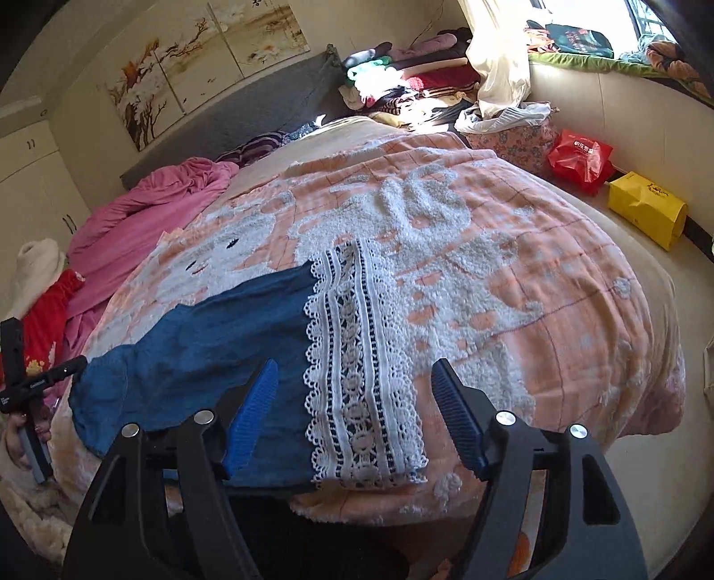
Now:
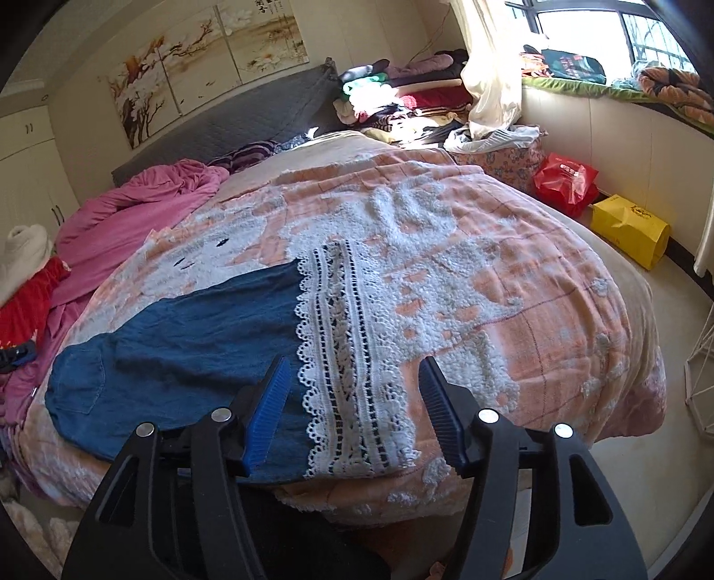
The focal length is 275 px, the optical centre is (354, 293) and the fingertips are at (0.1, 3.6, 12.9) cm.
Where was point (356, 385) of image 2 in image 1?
[364, 390]
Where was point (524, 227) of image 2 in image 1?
[542, 219]
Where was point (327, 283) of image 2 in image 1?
[338, 282]
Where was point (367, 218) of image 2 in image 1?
[376, 214]
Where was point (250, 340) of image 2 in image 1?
[262, 342]
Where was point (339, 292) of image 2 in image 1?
[349, 290]
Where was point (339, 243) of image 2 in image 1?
[350, 243]
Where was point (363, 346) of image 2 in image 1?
[372, 351]
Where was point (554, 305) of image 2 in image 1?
[574, 310]
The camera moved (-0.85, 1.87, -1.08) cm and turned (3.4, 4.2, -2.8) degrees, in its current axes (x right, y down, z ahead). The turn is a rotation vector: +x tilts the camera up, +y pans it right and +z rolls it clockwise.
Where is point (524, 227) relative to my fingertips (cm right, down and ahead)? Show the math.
Match in image 1: (542, 219)
Lens distortion: noticeable, but triangulation still works here
Without the rotation = (542, 219) rotated by (-3.4, -4.2, 2.8) degrees = (514, 247)
Shift in y = 247 - 227 = 20 px
Pixels from centre = 247 - 293 = -46 px
Depth = (focal length * move down - pixels from centre * move ahead) / shift = (275 * 1.87 - (-46) * (-1.08)) / 20 = (514.25 - 49.68) / 20 = 464.57 / 20 = 23.2 cm
Right of the camera ≈ 17.1 cm
Down from the camera ≈ -6.7 cm
Offset = (right, down, depth) - fingertips = (17.1, -6.7, 23.2) - (0.1, 3.6, 12.9) = (17.0, -10.3, 10.3) cm
If I closed now, would that point be between the fingertips? no
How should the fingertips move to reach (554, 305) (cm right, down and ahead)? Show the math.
Match in image 1: (574, 310)
Lens distortion: too large to triangulate
Depth by eye ≈ 16.8 cm
Right of the camera ≈ 15.2 cm
Down from the camera ≈ 0.9 cm
Offset = (right, down, depth) - fingertips = (15.2, 0.9, 16.8) - (0.1, 3.6, 12.9) = (15.1, -2.7, 3.9) cm
If I closed now, would that point be between the fingertips? no
